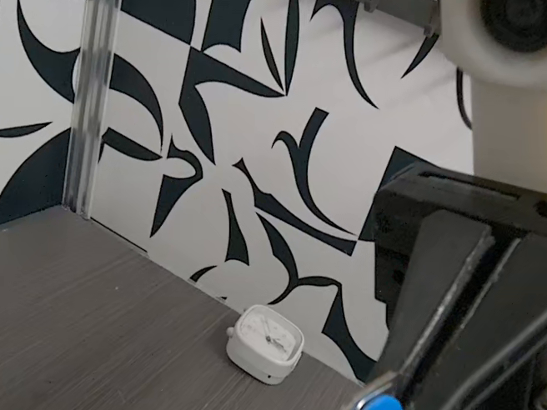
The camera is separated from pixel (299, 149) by 0.795 m.
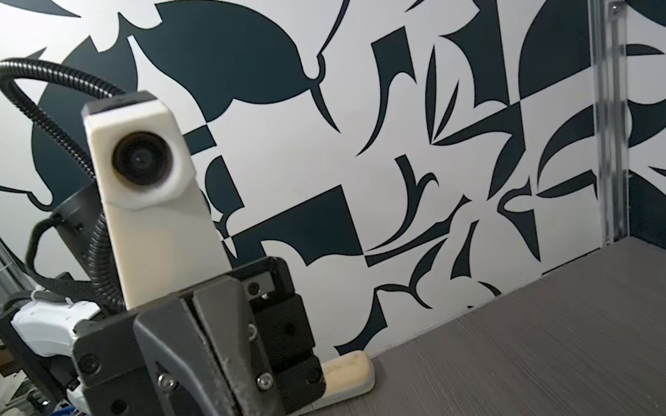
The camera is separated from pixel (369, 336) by 0.812 m.
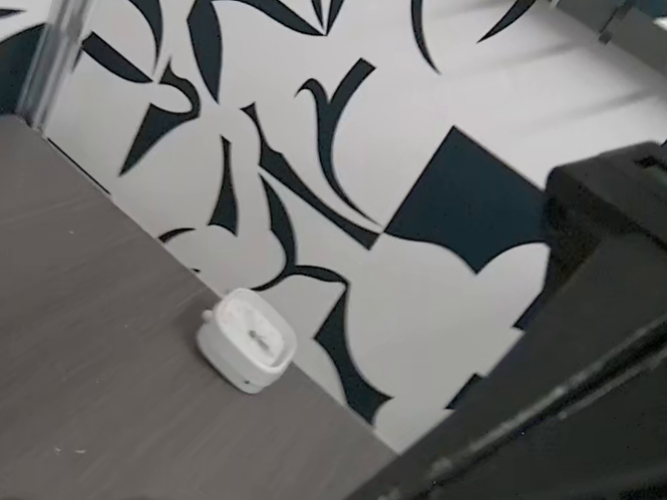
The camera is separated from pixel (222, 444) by 0.607 m.
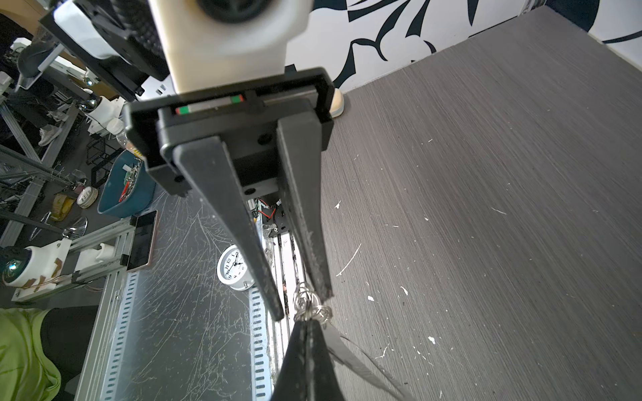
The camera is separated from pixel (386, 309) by 0.391 m.
